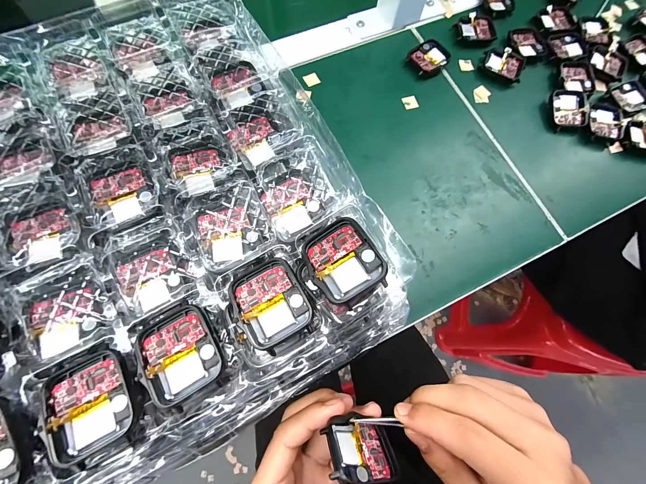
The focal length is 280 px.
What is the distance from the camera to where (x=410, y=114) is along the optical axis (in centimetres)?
30.5

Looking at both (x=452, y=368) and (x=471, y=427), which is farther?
(x=452, y=368)

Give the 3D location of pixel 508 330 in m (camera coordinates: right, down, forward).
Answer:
(0.465, 0.221, 0.700)

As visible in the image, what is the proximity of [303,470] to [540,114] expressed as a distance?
1.350ft

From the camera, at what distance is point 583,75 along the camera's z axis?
1.036 feet

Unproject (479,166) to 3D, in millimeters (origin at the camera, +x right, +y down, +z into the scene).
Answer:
(162, -79, 290)

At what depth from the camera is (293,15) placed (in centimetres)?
70.3

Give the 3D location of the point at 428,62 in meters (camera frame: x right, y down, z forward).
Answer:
(0.119, -0.202, 0.314)

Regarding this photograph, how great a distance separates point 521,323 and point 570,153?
0.501 meters

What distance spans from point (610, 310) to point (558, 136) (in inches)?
13.06

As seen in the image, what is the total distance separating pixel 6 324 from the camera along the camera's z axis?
0.485 ft

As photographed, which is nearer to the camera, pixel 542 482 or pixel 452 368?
pixel 542 482

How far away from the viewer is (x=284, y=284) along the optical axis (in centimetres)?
15.9

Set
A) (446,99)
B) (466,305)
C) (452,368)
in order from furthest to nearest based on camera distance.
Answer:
(452,368) → (466,305) → (446,99)

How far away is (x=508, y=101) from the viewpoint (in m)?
0.316

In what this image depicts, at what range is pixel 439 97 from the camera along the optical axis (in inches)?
12.22

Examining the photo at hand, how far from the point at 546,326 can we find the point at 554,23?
546 mm

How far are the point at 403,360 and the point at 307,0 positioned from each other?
2.768 ft

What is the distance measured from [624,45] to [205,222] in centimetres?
50.6

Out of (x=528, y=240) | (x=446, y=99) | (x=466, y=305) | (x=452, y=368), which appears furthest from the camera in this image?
(x=452, y=368)

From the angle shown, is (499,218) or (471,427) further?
(499,218)

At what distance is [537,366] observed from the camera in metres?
0.901

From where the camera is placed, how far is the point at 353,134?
29.3 cm
